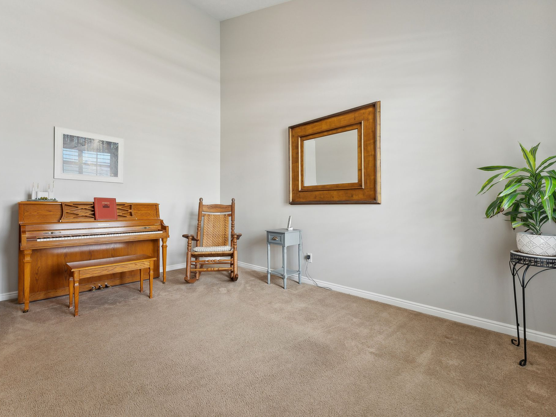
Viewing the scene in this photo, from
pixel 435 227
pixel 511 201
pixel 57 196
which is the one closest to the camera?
pixel 511 201

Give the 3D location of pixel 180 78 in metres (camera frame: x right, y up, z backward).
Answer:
(-1.55, 2.05, -4.35)

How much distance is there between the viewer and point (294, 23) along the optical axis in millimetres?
3837

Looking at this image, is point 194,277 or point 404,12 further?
point 194,277

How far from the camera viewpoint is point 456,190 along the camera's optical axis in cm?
250

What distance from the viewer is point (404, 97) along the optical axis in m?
2.83

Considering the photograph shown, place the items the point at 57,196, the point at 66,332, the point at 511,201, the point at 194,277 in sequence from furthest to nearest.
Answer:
the point at 194,277 > the point at 57,196 > the point at 66,332 > the point at 511,201

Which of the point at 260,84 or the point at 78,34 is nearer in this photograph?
the point at 78,34

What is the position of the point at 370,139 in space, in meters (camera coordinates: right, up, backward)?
(0.99, 0.74, -3.04)

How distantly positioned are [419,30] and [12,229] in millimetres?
4630

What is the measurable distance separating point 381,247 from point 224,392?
6.98 ft

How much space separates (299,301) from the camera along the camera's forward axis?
9.72 feet

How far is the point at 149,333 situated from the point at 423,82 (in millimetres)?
3289

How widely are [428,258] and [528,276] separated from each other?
2.28ft

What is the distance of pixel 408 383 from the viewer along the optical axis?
1.60 meters

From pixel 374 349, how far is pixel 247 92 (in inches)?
156

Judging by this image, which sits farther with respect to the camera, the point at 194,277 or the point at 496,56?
the point at 194,277

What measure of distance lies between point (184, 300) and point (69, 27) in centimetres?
350

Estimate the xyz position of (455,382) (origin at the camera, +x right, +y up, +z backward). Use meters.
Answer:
(1.00, -0.99, -1.62)

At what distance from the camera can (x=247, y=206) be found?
175 inches

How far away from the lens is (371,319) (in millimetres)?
2501

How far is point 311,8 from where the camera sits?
11.9ft

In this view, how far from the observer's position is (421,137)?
2718mm
